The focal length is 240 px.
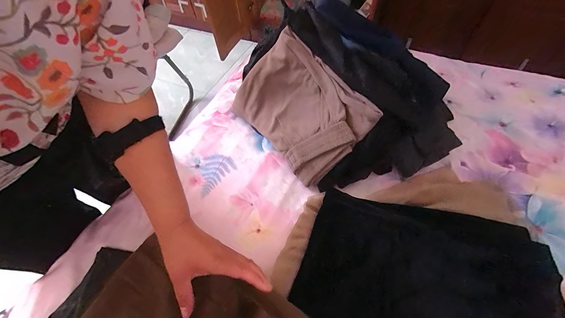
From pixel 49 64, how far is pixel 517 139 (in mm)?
867

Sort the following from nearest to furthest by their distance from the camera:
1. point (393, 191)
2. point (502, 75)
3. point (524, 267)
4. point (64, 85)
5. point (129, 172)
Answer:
1. point (64, 85)
2. point (129, 172)
3. point (524, 267)
4. point (393, 191)
5. point (502, 75)

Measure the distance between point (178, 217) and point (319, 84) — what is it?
1.262ft

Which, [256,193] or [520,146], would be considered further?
[520,146]

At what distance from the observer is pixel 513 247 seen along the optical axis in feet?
1.352

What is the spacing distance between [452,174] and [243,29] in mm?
1503

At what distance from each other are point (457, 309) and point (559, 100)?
0.693 meters

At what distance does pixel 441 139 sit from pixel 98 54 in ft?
2.025

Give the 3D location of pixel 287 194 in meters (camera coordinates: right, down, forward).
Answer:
(0.012, 0.078, 0.535)

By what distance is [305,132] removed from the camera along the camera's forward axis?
1.758ft

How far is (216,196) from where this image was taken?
0.538 m

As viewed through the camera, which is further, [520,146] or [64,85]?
[520,146]

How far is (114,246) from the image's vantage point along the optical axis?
0.464 meters

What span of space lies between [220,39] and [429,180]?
1434 mm

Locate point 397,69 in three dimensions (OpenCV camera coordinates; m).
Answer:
(0.218, -0.170, 0.464)

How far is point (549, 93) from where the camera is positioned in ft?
2.234

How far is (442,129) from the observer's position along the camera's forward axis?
1.787ft

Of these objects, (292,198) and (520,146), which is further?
(520,146)

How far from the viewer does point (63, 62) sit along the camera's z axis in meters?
0.205

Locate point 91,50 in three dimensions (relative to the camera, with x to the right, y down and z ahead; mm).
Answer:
(-175, -99, 224)

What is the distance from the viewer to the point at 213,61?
1.990 metres

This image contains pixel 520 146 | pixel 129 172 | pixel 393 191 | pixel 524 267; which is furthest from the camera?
pixel 520 146

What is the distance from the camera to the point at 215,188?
546mm
